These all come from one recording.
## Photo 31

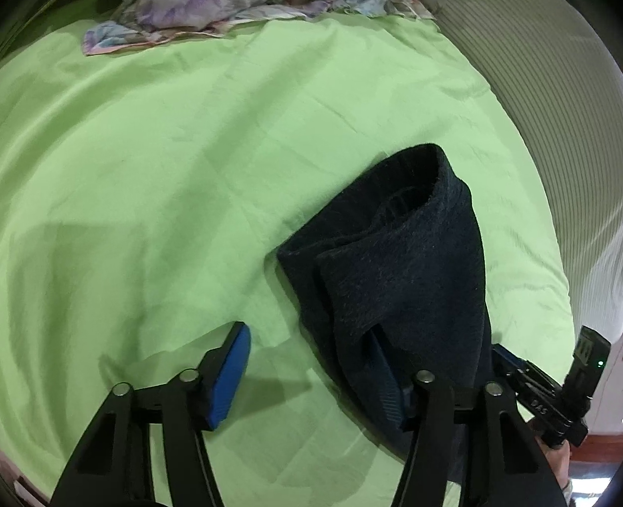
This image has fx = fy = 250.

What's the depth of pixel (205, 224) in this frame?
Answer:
That's 133mm.
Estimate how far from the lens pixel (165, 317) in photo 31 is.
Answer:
Approximately 118mm.
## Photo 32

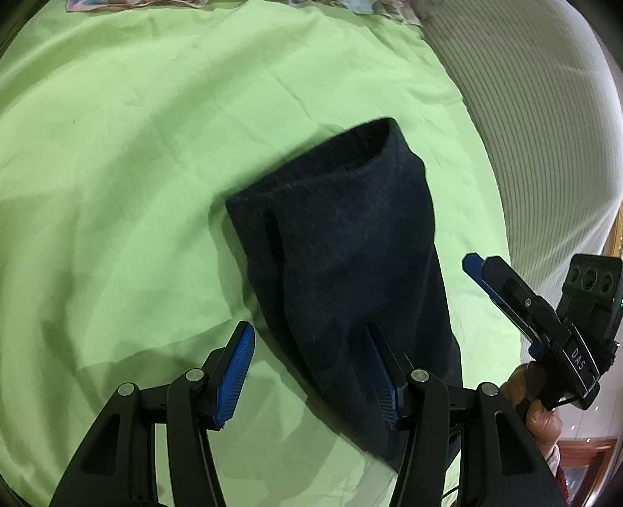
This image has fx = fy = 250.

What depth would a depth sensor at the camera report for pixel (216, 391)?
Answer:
Around 67mm.
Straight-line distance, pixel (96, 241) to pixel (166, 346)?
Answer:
About 62mm, straight-line.
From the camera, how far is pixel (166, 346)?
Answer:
I'd say 99mm.
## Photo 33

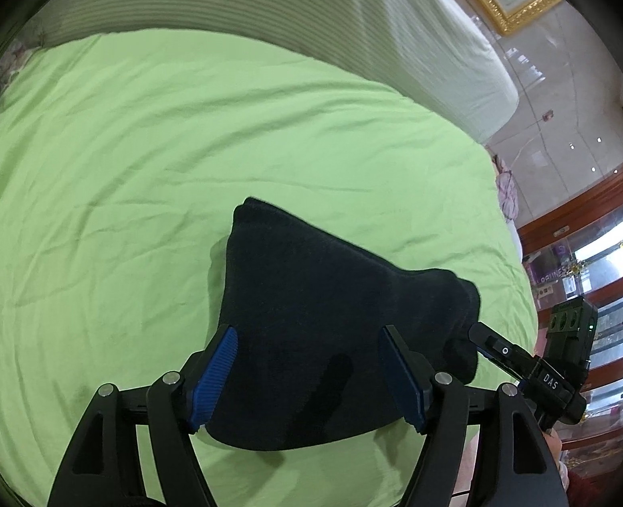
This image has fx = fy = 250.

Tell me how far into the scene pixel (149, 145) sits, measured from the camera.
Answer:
I'd estimate 177mm.
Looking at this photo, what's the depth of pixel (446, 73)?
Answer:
Somewhere near 424mm.
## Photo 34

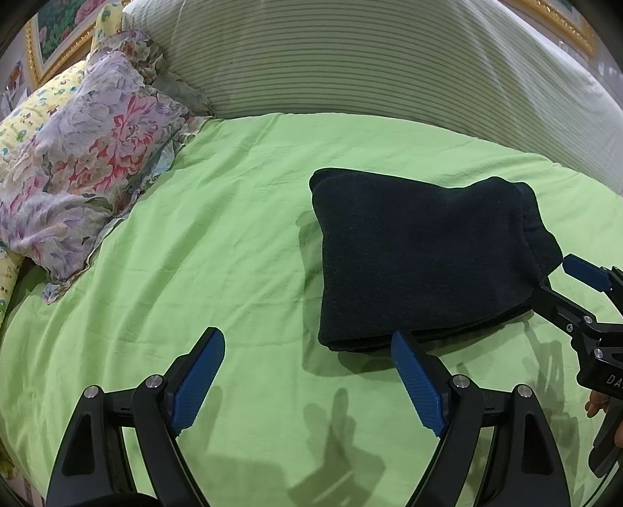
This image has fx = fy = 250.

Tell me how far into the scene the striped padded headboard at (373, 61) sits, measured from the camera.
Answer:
It's roughly 283mm from the lens.
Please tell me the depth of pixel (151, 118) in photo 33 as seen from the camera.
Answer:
Estimated at 180mm.
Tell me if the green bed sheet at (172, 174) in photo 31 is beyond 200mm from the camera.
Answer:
No.
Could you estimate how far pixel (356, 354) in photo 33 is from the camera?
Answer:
156mm from the camera.
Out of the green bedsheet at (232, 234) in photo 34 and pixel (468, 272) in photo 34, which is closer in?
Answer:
Pixel (468, 272) in photo 34 is closer to the camera.
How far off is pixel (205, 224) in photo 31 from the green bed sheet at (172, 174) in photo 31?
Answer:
roughly 39mm
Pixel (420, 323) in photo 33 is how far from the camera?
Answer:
The depth is 179mm.
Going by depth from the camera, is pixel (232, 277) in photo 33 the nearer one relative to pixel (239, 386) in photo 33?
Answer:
No.
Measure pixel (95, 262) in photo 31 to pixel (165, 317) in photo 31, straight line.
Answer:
~57mm
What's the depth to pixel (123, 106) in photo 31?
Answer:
Close to 117mm.
